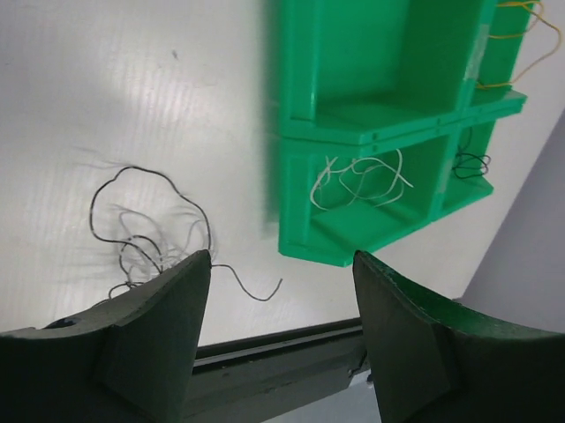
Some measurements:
<question>Depth-wise, the point at column 433, row 274 or the point at column 97, row 107: which comes first?</question>
<answer>It's the point at column 97, row 107.</answer>
<question>Tell me how far into the scene the point at column 19, row 312 sits, measured from the camera.</question>
<answer>About 9.9 inches.</answer>
<question>If I drew a straight line from the point at column 412, row 292 to the point at column 11, row 273, how long would it be?</question>
<answer>Estimated: 10.4 inches.</answer>
<question>How far do you reckon the point at column 433, row 274 is from the point at column 484, row 262?</question>
<answer>approx 10.8 inches</answer>
